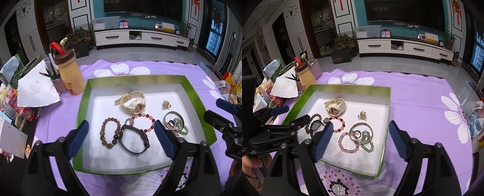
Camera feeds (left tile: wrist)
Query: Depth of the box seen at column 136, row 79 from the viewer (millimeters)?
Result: 230 mm
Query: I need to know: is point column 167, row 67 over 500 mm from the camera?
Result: Nope
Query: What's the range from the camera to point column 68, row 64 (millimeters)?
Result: 210 mm
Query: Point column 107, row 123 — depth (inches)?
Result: 8.6 in
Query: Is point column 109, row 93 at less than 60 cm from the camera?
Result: Yep
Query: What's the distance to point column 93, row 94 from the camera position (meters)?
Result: 0.254 m
